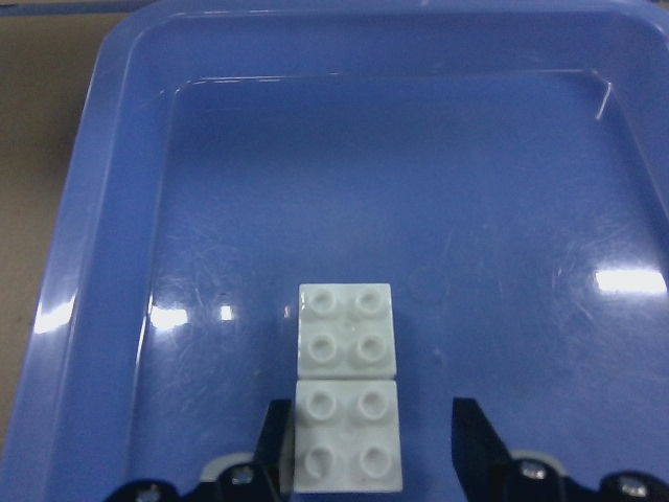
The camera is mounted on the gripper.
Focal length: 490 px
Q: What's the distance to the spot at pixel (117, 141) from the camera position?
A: ~0.186 meters.
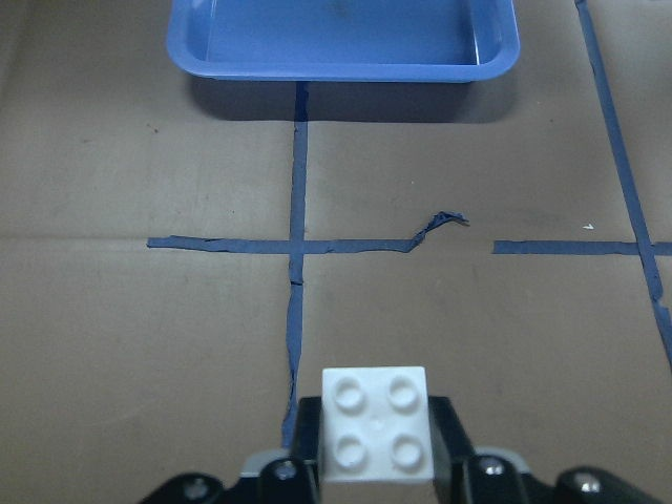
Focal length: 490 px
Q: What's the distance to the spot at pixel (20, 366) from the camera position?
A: ~0.305 meters.
